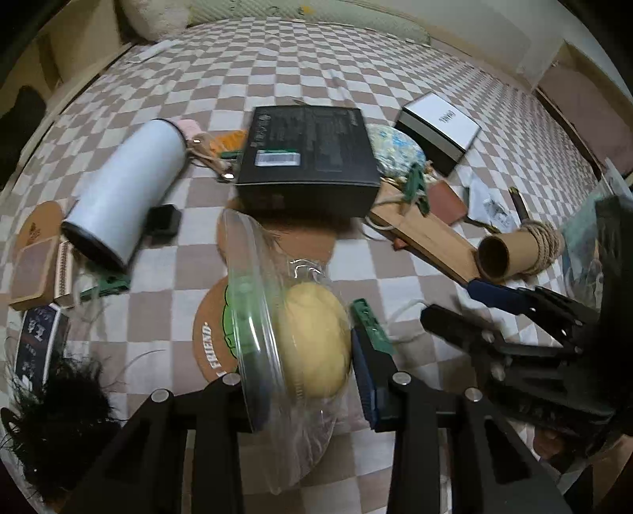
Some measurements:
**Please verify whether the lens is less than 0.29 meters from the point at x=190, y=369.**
Yes

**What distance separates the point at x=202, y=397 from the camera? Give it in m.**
Depth: 0.068 meters.

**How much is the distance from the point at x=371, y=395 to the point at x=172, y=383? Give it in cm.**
It comes to 13.2 centimeters.

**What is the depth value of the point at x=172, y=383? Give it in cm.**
Roughly 13.0 centimeters.

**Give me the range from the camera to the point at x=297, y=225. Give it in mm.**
194 millimeters or so.

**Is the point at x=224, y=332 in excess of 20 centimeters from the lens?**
No

